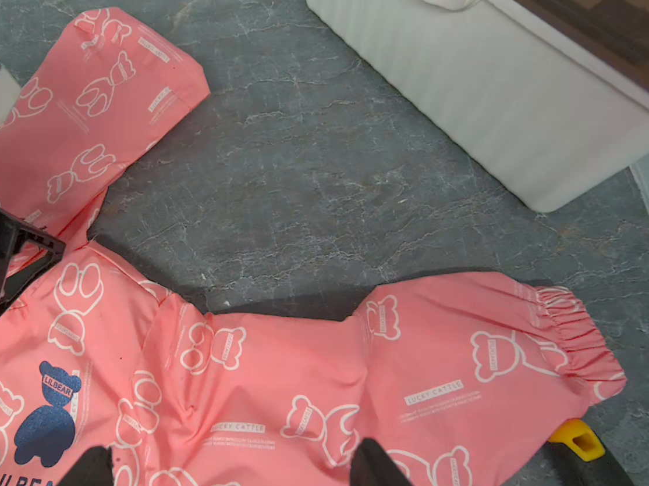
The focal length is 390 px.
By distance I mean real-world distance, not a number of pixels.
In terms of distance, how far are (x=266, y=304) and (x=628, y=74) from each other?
0.257 meters

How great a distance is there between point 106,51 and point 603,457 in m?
0.502

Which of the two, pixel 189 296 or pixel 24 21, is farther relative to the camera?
pixel 24 21

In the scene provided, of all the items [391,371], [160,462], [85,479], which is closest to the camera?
[85,479]

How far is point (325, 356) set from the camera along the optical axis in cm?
26.9

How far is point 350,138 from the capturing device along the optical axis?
398 millimetres

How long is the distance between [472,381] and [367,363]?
7.6 centimetres

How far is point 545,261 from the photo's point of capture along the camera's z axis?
0.377 metres

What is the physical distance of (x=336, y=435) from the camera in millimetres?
267

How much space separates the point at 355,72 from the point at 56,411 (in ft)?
1.323

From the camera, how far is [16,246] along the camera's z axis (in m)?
0.207

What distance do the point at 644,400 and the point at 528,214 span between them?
0.484 ft

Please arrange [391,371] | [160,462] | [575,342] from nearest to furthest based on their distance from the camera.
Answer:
1. [160,462]
2. [391,371]
3. [575,342]

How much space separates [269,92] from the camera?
408 millimetres

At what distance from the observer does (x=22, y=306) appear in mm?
262

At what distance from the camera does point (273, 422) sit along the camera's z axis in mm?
257

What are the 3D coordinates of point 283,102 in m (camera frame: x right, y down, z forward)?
(-0.045, -0.134, 0.406)

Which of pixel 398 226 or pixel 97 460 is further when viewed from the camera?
pixel 398 226

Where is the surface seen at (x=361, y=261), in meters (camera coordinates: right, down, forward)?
(0.027, 0.015, 0.350)

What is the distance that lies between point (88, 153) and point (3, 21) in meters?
0.252

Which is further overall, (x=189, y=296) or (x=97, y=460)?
(x=189, y=296)

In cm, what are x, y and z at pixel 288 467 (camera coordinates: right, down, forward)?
(-2.5, 13.5, 25.1)

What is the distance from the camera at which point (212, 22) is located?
1.436 feet
